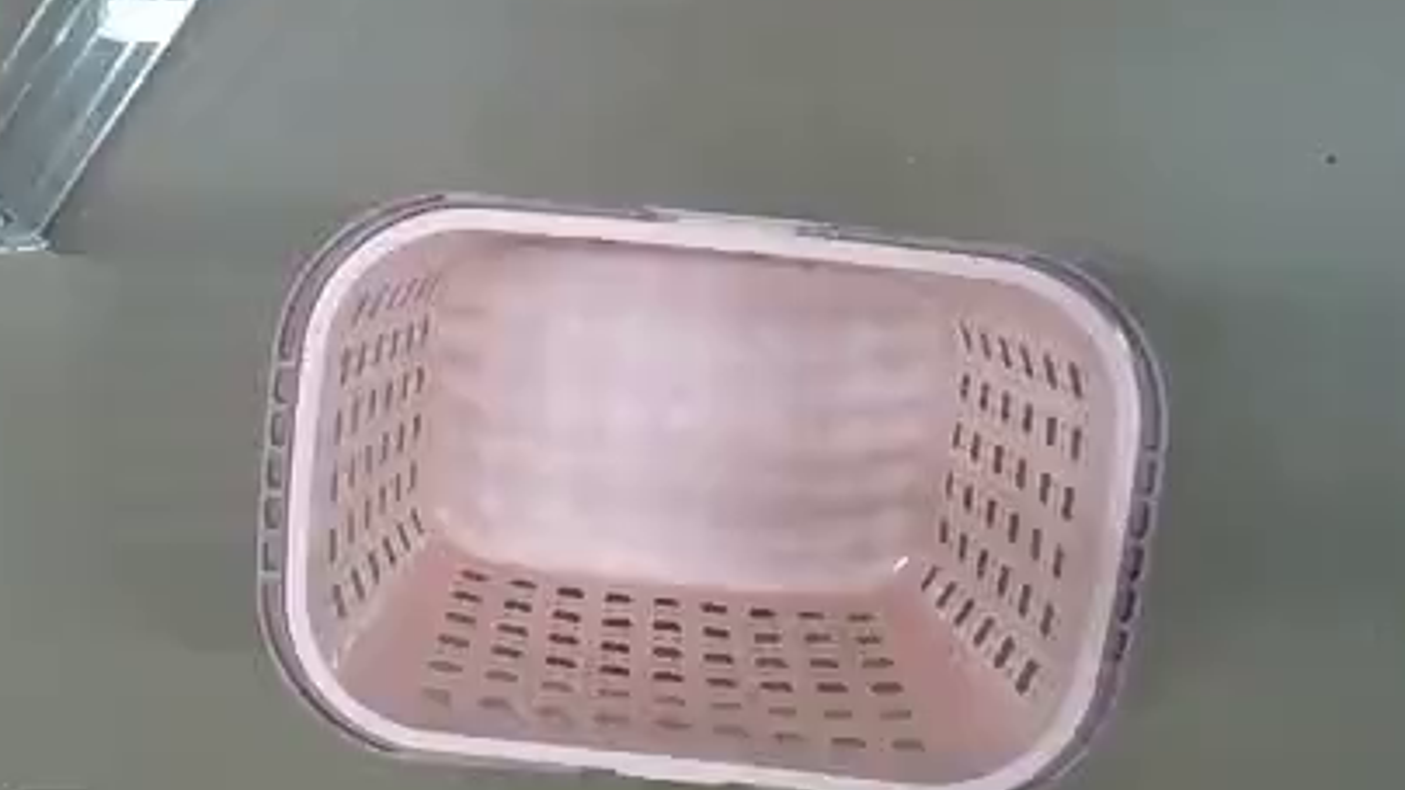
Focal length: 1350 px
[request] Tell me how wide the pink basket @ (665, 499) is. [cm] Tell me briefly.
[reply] The pink basket @ (665, 499): about 19.7 centimeters.
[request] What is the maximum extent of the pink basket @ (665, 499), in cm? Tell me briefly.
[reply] It comes to about 29.7 centimeters.
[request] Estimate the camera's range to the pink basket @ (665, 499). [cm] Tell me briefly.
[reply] Close to 63.2 centimeters.
